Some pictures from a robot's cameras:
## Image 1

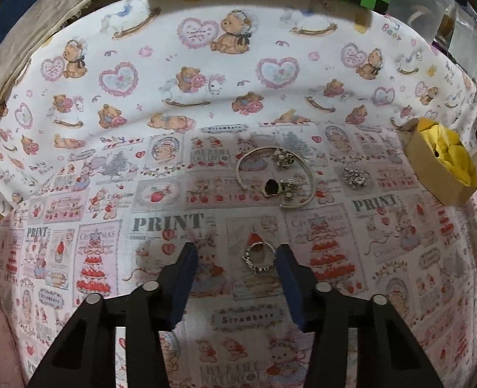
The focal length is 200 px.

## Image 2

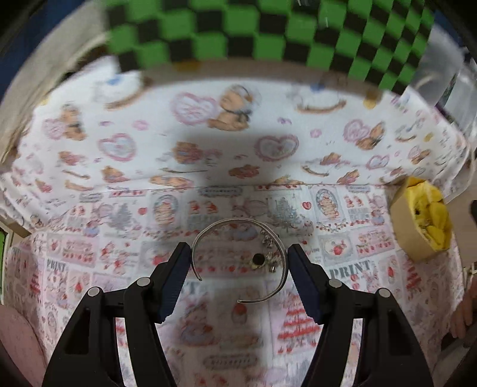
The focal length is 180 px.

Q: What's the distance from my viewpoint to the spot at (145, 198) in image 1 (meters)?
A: 0.149 m.
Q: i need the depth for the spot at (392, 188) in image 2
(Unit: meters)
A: 0.209 m.
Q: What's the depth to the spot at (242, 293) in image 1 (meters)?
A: 0.114 m.
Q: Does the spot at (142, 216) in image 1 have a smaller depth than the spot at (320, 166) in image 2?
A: Yes.
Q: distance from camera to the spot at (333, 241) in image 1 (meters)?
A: 0.134 m.
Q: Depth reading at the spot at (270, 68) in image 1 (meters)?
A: 0.141 m.
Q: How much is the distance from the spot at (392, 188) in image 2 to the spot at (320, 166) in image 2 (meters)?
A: 0.164 m.
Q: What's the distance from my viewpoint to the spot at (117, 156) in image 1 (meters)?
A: 0.178 m.
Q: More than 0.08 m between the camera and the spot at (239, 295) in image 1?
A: Yes.
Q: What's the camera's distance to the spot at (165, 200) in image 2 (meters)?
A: 0.183 m.
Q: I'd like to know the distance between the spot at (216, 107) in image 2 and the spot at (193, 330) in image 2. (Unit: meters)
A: 0.169 m.
